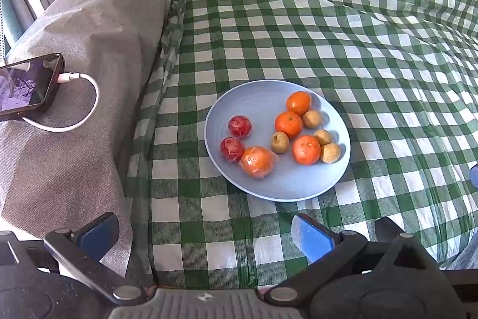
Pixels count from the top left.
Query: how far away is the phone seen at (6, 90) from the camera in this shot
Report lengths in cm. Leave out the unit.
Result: 21
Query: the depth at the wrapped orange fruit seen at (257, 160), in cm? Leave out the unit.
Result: 30
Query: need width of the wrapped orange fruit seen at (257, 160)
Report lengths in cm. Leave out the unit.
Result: 4
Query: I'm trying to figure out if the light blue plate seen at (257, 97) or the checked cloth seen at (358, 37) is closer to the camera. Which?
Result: light blue plate
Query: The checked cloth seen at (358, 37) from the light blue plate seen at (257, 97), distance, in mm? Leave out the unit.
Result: 326
